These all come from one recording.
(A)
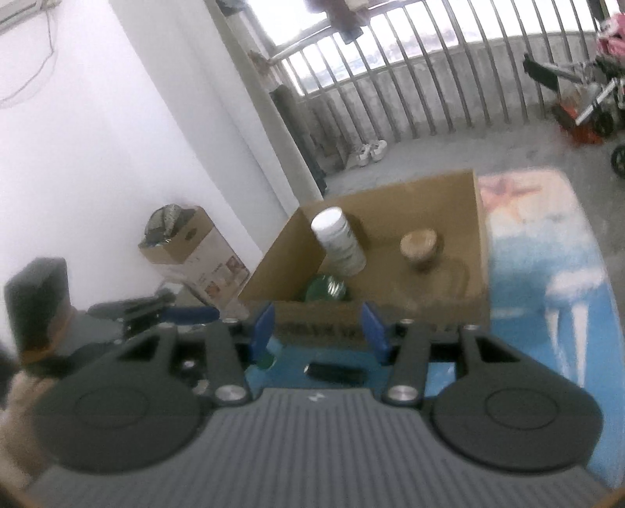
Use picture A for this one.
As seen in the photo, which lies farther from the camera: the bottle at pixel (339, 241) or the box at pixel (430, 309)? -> the bottle
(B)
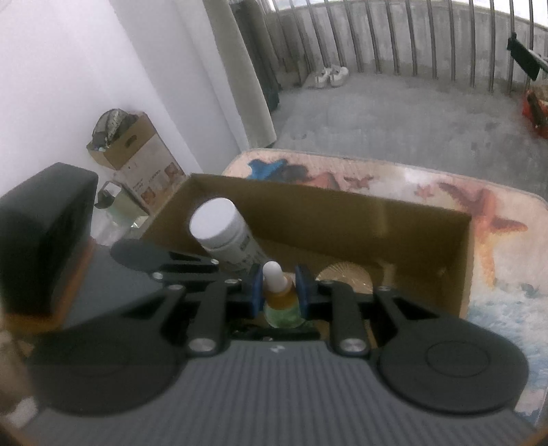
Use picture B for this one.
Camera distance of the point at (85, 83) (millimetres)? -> Estimated at 1039mm.
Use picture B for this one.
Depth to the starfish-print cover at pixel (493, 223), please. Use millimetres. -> 261mm.
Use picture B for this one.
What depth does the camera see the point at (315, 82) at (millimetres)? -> It's about 1820mm away.
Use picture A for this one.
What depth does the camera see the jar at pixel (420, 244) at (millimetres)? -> Its depth is about 428mm.
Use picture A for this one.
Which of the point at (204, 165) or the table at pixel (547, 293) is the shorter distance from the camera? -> Pretty sure it's the table at pixel (547, 293).
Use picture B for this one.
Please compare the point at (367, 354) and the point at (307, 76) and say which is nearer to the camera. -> Going with the point at (367, 354).
